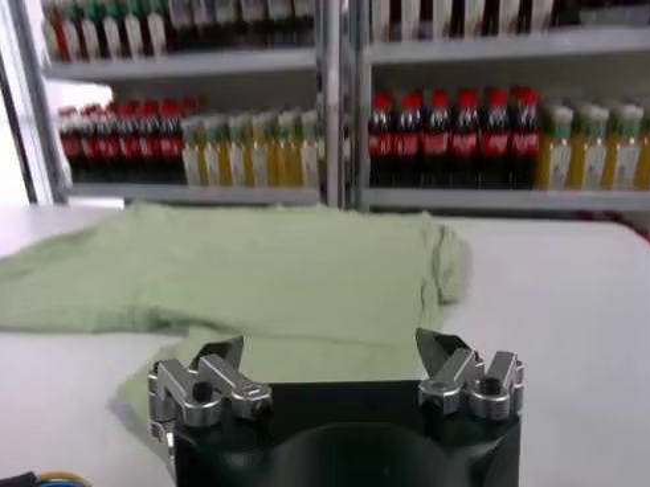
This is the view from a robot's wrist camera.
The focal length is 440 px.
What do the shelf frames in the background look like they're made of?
They appear to be made of grey metal.
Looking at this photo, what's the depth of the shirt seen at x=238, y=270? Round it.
0.52m
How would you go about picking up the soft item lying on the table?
Pinch an edge and lift gently.
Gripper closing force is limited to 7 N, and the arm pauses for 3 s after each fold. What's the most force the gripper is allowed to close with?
The gripper's closing force is limited to 7 N.
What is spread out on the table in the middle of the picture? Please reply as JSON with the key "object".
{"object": "light green cloth garment, possibly a shirt"}
